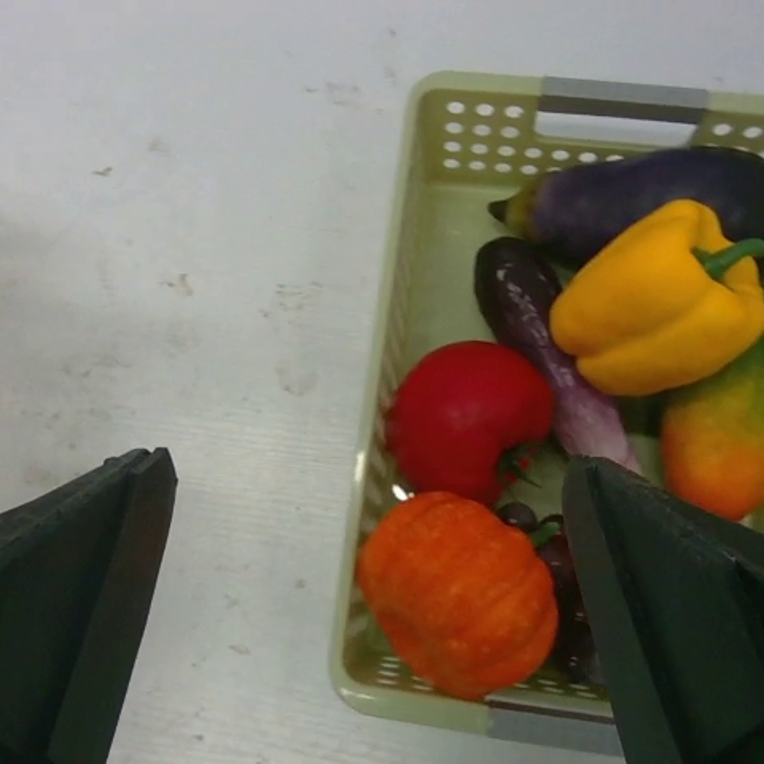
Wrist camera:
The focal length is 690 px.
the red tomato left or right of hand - Right.
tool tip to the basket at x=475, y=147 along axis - 0.259 metres.
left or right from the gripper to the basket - Right.
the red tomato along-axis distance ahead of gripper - 0.105 metres.
